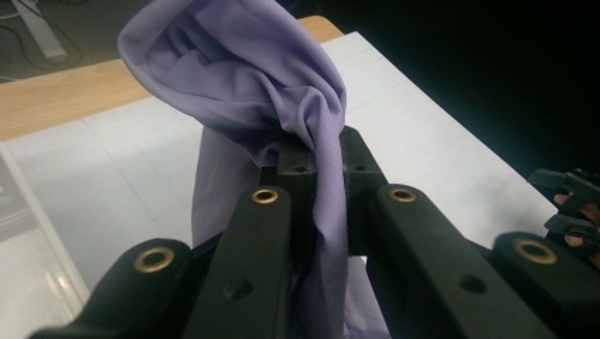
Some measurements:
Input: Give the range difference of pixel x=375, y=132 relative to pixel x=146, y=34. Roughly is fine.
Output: 38 cm.
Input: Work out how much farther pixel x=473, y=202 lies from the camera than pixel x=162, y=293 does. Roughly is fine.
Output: The gap is 41 cm.
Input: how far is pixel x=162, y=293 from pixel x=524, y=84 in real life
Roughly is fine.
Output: I'd say 82 cm.
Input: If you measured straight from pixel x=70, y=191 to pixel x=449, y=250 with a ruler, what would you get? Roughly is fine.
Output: Approximately 34 cm.
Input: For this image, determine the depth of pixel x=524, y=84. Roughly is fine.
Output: Somewhere near 66 cm.
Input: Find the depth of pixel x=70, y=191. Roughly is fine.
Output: I'd estimate 29 cm.
